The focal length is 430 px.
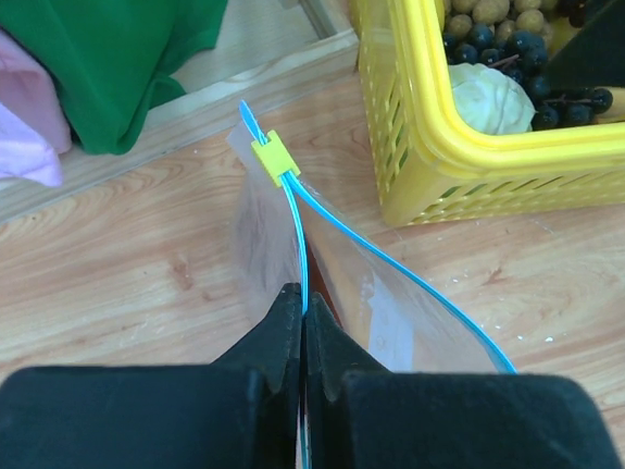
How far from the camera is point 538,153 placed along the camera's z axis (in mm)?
152

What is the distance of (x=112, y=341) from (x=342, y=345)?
33.4cm

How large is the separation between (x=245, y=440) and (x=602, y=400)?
0.438 meters

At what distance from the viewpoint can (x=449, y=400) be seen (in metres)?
0.033

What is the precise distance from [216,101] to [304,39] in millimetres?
130

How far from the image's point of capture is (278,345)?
0.092 metres

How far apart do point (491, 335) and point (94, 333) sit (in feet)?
1.152

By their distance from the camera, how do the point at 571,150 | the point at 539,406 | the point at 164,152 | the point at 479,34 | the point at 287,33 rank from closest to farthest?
the point at 539,406, the point at 571,150, the point at 479,34, the point at 164,152, the point at 287,33

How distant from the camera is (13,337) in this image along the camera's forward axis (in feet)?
1.191

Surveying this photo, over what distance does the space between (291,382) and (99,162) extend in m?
0.353

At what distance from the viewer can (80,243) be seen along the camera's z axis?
1.260 ft

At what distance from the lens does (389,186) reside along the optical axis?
0.326 m

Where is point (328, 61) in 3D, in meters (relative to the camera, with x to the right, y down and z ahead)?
(0.015, -0.156, 0.387)

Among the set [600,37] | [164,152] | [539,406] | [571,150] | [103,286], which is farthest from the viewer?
[164,152]

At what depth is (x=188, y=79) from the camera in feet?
1.372

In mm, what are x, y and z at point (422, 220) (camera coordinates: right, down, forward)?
(93, -12, 361)

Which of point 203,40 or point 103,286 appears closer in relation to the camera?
point 103,286

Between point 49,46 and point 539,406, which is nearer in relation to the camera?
point 539,406

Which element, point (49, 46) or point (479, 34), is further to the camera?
point (479, 34)

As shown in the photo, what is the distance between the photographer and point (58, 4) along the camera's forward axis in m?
0.203

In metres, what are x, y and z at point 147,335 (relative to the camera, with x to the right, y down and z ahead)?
(-0.145, 0.089, 0.367)

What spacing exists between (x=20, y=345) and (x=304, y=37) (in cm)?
39.3

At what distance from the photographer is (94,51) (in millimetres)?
247
